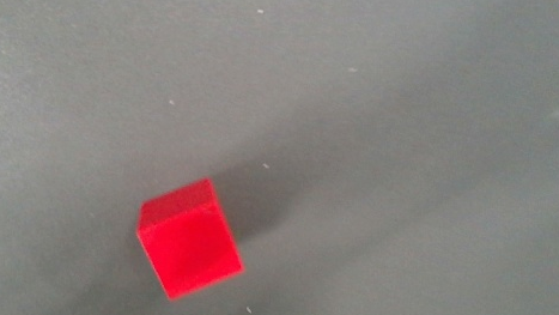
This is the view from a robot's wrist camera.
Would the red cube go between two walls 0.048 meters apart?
yes
